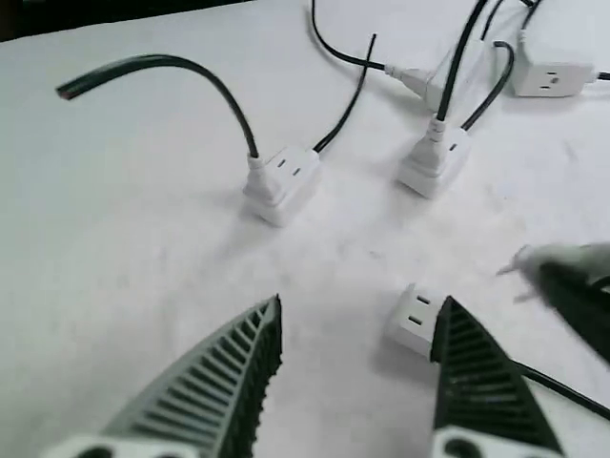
Operator: Of the loose plug at [562, 256] and the corded socket at [283, 181], which one is farther from the camera?
Robot: the corded socket
Operator: How far from the camera would you say the small white socket block at [416, 319] is?
Robot: approx. 20.9 cm
Operator: depth from camera for the point at [136, 328]
Robot: approx. 23.8 cm
Operator: Taking the point at [599, 275] as the reference, how far behind it is the point at [559, 142] in depth?
Robot: approx. 15.1 cm
Operator: Tell me which of the point at [114, 301] and the point at [358, 62] is more distant from the lens.
Robot: the point at [358, 62]
Operator: depth from camera for the point at [557, 190]
Robot: approx. 27.6 cm
Operator: I need to know: is the point at [381, 382] over 30 cm from the camera? True or false?
Robot: false
